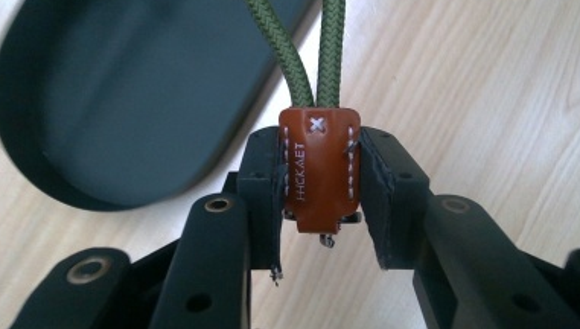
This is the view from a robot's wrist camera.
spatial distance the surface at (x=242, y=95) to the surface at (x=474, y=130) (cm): 16
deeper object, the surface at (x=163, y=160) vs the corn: Not found
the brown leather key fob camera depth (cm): 10
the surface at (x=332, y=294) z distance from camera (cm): 22
